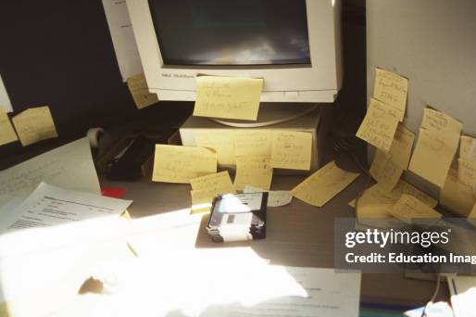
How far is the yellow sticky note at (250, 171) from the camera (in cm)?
113.7
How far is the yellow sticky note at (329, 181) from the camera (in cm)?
110.0
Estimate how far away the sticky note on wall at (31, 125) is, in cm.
123.8
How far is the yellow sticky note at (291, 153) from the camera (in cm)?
110.4
